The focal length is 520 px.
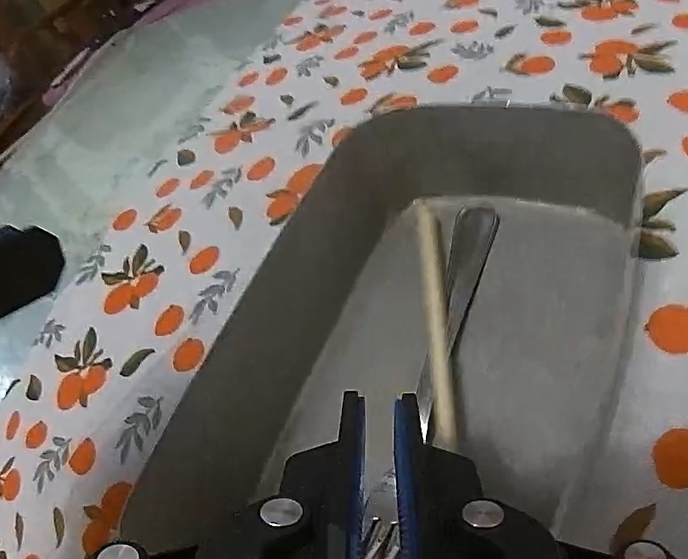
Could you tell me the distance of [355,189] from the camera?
0.743 feet

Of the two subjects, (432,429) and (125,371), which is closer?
(432,429)

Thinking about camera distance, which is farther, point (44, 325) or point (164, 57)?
point (164, 57)

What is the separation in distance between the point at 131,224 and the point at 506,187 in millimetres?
272

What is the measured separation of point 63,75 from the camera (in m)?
1.38

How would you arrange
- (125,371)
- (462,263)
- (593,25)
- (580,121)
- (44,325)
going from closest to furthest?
(580,121) < (462,263) < (125,371) < (593,25) < (44,325)

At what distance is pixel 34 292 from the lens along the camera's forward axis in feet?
0.39

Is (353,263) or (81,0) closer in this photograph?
(353,263)

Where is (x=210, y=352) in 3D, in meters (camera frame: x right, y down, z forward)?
(-0.045, 0.024, 0.171)

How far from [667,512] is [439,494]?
0.10m

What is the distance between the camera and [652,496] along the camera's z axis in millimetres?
134

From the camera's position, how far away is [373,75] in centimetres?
35.4

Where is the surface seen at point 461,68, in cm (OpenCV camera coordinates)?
(7.5, -13.9, 31.7)

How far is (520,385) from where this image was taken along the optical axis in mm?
175

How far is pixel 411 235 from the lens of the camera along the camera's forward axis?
0.787 ft

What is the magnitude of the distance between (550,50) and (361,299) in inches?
8.24

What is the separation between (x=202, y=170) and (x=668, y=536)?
1.169 ft

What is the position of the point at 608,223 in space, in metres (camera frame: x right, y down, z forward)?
(0.110, -0.024, 0.198)

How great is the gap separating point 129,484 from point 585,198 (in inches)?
9.63

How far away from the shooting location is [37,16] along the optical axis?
4.807 feet

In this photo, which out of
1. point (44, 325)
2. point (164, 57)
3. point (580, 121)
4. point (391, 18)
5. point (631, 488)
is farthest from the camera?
point (164, 57)

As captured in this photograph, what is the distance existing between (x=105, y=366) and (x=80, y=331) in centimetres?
5.1

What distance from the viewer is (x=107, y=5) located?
5.172 ft
